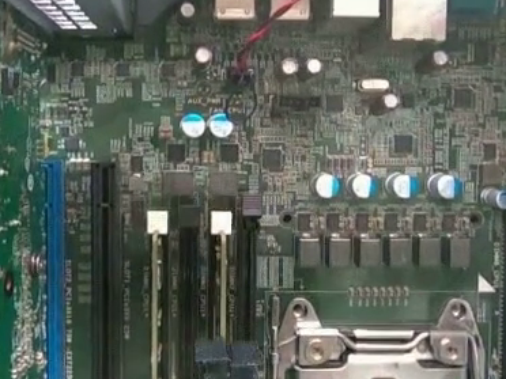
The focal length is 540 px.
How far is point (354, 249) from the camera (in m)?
0.188
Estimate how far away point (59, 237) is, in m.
0.186
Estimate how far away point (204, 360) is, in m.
0.143
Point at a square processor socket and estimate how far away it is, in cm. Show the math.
Location: (384, 353)
Endpoints: (275, 367), (487, 367)
Size in pixels = 487 - 275 = 212 px
Physical size ~ 7.6 cm
Depth = focal length * physical size / size in pixels = 540 * 7.6 / 212 = 19.4 cm
